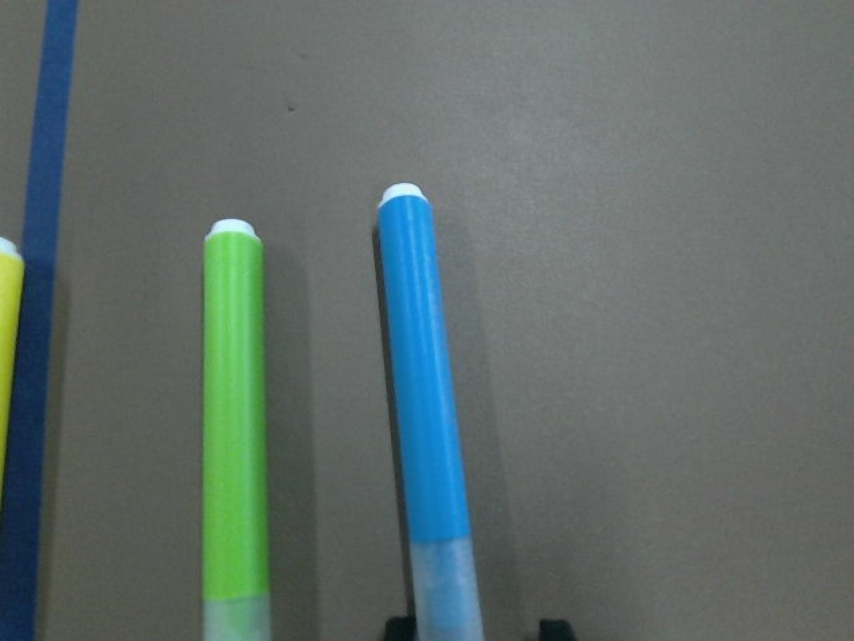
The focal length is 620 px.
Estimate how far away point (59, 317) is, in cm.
17.0
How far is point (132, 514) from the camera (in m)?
0.156
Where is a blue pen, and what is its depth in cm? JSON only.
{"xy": [434, 484], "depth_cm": 15.0}
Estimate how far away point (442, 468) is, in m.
0.152
